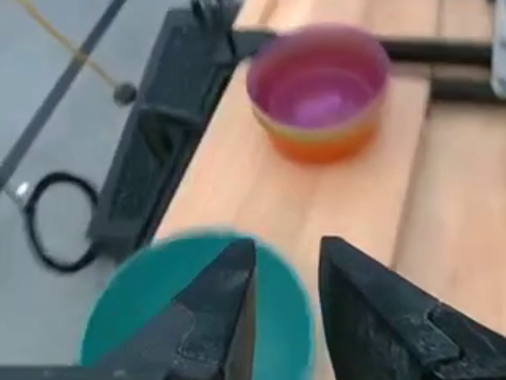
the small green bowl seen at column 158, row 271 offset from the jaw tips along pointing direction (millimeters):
196
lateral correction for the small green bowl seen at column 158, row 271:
left
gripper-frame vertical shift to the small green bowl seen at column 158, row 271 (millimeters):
down 118
